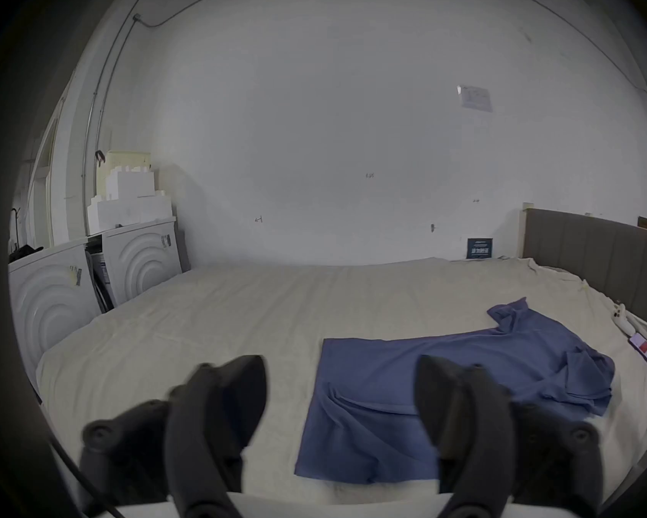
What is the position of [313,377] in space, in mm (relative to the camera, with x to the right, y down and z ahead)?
(-22, 224, 372)

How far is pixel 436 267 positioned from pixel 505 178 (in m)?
0.730

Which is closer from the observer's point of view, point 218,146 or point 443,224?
point 443,224

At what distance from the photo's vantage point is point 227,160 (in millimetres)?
1160

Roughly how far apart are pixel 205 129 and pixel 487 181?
1751 millimetres

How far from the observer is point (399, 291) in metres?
0.712

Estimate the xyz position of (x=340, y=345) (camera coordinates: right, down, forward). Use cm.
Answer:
(3.5, 19.3, 45.7)

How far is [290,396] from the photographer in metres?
0.329

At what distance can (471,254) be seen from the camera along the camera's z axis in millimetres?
1050

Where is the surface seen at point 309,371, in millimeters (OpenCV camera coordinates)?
(-31, 220, 387)

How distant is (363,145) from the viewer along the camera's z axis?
102.0 cm

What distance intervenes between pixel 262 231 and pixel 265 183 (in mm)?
278

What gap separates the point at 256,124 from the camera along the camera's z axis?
3.527 ft

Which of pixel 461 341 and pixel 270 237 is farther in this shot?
pixel 270 237

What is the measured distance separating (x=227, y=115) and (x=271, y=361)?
138.1 centimetres

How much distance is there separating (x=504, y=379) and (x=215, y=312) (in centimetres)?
78.6

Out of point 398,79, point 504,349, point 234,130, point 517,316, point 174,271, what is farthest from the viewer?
point 174,271

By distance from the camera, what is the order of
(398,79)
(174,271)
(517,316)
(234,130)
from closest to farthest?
1. (517,316)
2. (398,79)
3. (234,130)
4. (174,271)

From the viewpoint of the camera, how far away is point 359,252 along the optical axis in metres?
1.165

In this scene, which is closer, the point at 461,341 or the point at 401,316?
the point at 461,341

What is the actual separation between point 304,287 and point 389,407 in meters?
0.591

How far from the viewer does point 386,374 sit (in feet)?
1.180

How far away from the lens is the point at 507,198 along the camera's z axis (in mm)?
924
